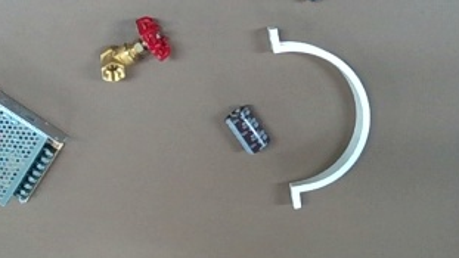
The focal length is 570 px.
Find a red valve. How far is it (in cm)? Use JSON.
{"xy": [155, 42], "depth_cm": 58.8}
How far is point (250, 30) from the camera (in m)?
0.616
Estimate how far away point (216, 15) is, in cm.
61.6
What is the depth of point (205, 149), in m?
0.642
